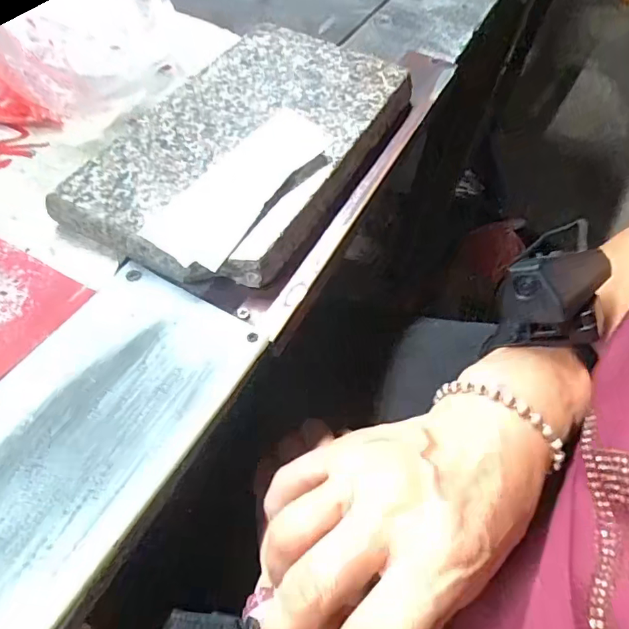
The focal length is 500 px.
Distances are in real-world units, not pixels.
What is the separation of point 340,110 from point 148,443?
0.822ft

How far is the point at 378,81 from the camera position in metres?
0.373

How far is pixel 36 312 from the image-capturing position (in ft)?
0.888

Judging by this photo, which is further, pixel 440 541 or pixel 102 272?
pixel 102 272

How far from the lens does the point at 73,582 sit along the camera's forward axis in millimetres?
196

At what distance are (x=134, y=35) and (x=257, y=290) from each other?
30.0 centimetres

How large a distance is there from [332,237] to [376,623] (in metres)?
0.212

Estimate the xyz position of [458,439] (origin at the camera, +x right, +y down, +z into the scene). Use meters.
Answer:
(0.061, 0.053, 0.213)

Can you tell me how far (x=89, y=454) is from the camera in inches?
8.75

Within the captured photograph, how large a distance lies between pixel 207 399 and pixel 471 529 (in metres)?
0.129

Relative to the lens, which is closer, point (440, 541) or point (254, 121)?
point (440, 541)

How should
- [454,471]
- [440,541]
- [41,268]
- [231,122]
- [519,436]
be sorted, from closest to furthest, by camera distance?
[440,541] < [454,471] < [519,436] < [41,268] < [231,122]

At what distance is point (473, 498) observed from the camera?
0.189 meters

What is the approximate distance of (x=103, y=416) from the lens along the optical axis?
0.763ft

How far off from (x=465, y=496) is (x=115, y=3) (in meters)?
0.447

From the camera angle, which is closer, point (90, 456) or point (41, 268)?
point (90, 456)

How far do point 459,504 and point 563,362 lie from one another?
109 millimetres

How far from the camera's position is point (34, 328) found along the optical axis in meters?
0.265

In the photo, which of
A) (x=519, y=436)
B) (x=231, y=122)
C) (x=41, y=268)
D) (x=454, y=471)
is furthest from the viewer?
(x=231, y=122)

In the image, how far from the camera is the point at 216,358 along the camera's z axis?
0.830 feet

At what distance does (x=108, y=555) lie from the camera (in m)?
0.204

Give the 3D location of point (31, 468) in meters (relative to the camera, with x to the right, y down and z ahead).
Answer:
(-0.122, 0.066, 0.217)

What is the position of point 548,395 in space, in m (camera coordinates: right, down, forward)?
(0.109, 0.037, 0.234)
